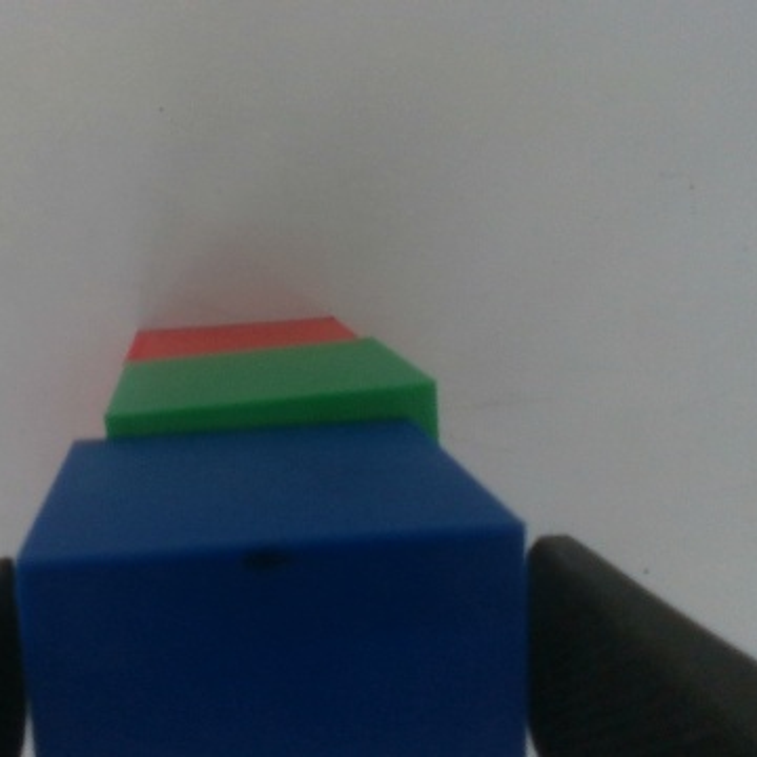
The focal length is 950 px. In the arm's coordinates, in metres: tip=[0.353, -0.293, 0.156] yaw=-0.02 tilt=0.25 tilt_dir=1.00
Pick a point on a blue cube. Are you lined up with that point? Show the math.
Blue cube: pixel (270, 610)
Where the gripper would land: (283, 627)
Offset right in the image ≈ -0.002 m
Offset up in the image ≈ 0.004 m
Image right, in the arm's axes = (cos(yaw), sin(yaw)) = (cos(-0.02), sin(-0.02)) = (1.000, -0.020)
Image up, in the arm's axes = (-sin(yaw), cos(yaw)) = (0.020, 1.000)
Move = offset right * image right + offset up * image up = -0.002 * (1.000, -0.020) + 0.004 * (0.020, 1.000) = (-0.002, 0.004) m
Goal = tip + move = (0.353, -0.293) + (-0.002, 0.004) = (0.351, -0.289) m
Length of the move = sqrt((-0.002)^2 + 0.004^2) = 0.004 m
Lined up (within 0.02 m)? 0.004 < 0.02, so yes
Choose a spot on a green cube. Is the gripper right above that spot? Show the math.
Green cube: pixel (274, 390)
Where the gripper would land: (283, 627)
Offset right in the image ≈ 0.010 m
Offset up in the image ≈ 0.019 m
Image right, in the arm's axes = (cos(yaw), sin(yaw)) = (cos(-0.02), sin(-0.02)) = (1.000, -0.020)
Image up, in the arm's axes = (-sin(yaw), cos(yaw)) = (0.020, 1.000)
Move = offset right * image right + offset up * image up = 0.010 * (1.000, -0.020) + 0.019 * (0.020, 1.000) = (0.010, 0.019) m
Goal = tip + move = (0.353, -0.293) + (0.010, 0.019) = (0.363, -0.274) m
Length of the move = sqrt(0.010^2 + 0.019^2) = 0.021 m
Lined up (within 0.02 m)? 0.021 >= 0.02, so no
